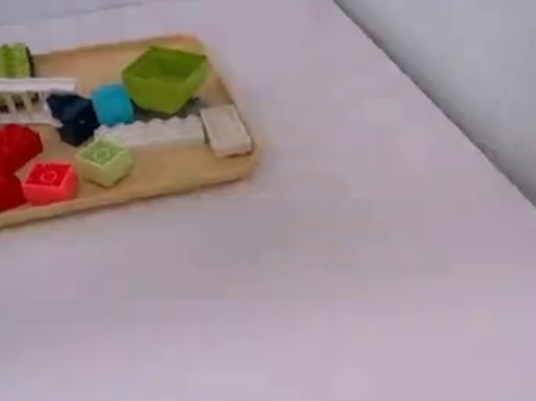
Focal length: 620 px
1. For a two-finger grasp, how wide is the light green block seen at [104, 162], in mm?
45 mm
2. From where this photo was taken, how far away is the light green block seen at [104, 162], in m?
0.500 m
